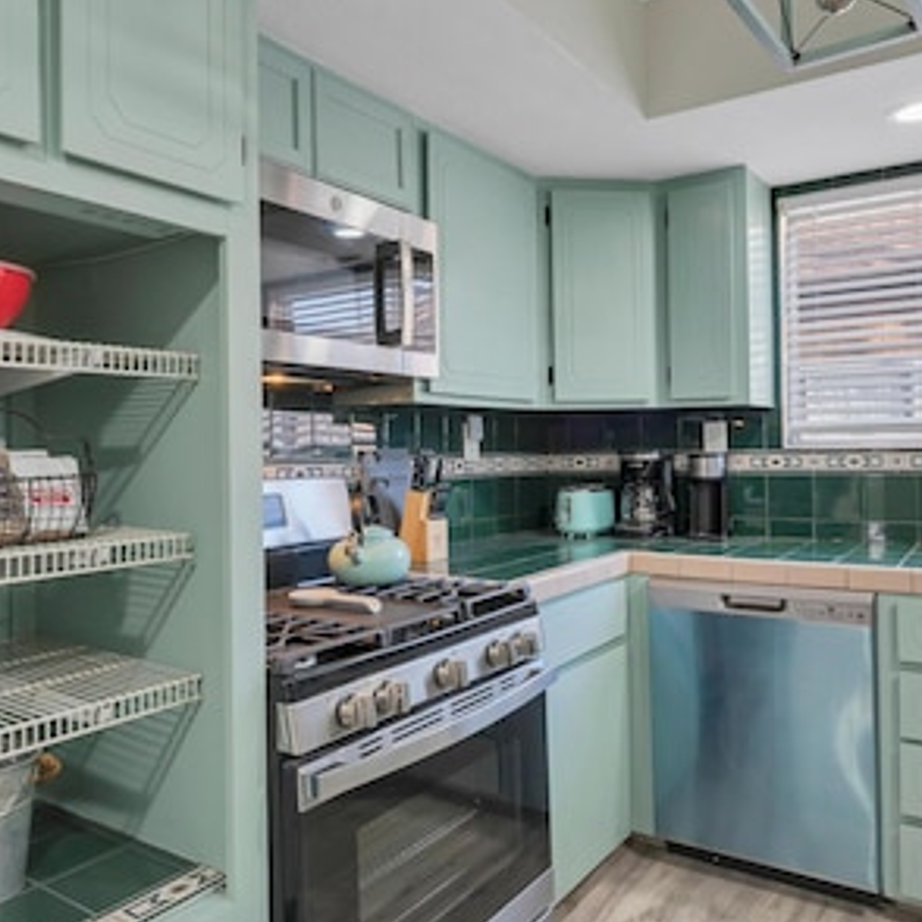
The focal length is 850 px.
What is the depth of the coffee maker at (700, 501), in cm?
294.3
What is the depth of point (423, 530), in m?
2.395
